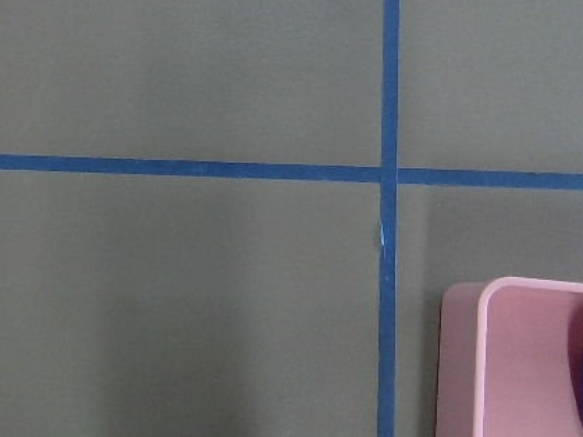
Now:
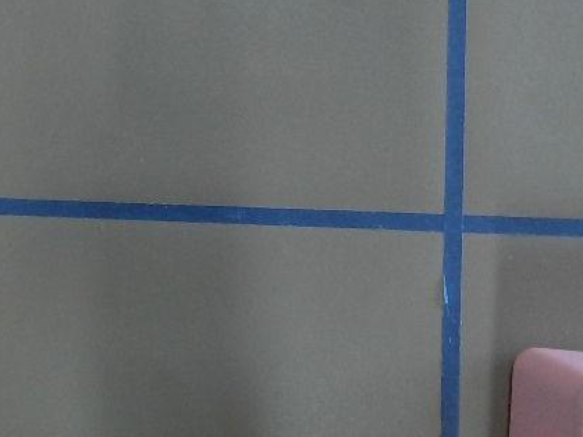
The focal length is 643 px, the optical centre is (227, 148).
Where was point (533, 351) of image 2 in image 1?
[458, 285]
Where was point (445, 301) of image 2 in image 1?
[382, 243]
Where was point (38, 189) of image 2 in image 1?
[26, 147]
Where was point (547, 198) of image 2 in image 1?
[471, 153]
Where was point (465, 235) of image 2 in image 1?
[399, 186]
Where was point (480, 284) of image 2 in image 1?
[413, 228]
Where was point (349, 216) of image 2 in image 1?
[298, 169]
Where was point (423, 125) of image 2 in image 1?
[363, 90]
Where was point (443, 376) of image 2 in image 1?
[380, 309]
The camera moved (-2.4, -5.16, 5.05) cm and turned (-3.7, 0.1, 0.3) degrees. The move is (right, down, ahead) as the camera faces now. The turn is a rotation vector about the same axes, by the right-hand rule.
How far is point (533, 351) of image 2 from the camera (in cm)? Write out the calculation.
In image 1: (458, 285)
Lens distortion: small
Corrected for the turn = (458, 285) rotated by (3.7, -0.1, -0.3) degrees = (455, 241)
Shift in y = 241 − 351 = -110 px
Pixels from centre = 241 − 148 = 93 px
Depth = (focal length × move down − pixels from centre × move ahead) / shift = (643 × (-5.16) − 93 × 5.05) / (-110) = (-3317.88 − 469.65) / (-110) = -3787.53 / (-110) = 34.4 cm
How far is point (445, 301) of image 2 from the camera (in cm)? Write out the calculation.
In image 1: (382, 243)
Lens distortion: small
Corrected for the turn = (382, 243) rotated by (3.7, -0.1, -0.3) degrees = (380, 200)
Shift in y = 200 − 301 = -101 px
Pixels from centre = 200 − 148 = 52 px
Depth = (focal length × move down − pixels from centre × move ahead) / shift = (643 × (-5.16) − 52 × 5.05) / (-101) = (-3317.88 − 262.6) / (-101) = -3580.48 / (-101) = 35.5 cm
